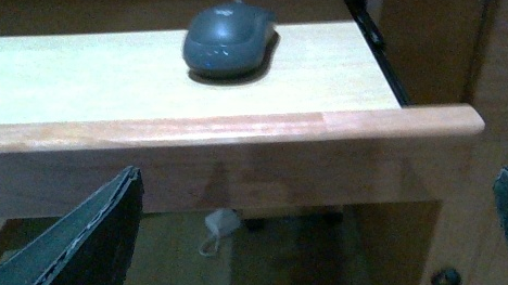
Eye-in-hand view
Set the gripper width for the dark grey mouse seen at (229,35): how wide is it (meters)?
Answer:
That'd be about 0.053 meters.
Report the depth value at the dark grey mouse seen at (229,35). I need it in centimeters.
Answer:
The depth is 27.6 centimeters.
